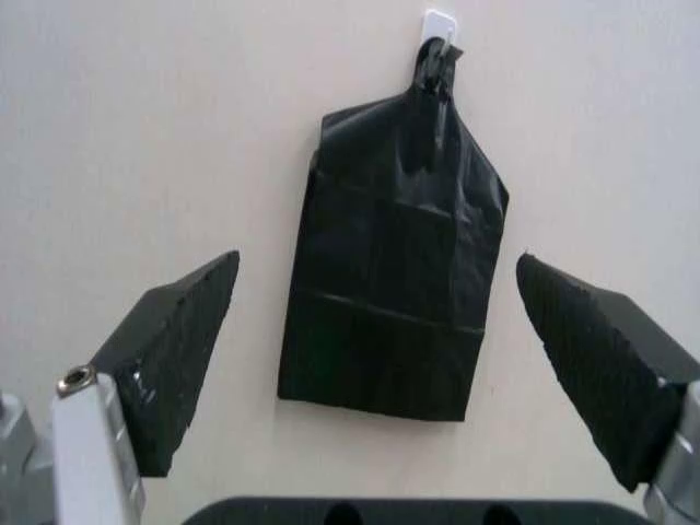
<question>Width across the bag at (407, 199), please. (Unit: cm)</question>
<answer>That'd be about 30.9 centimeters.</answer>
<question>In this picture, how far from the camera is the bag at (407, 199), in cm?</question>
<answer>Its depth is about 51.1 centimeters.</answer>
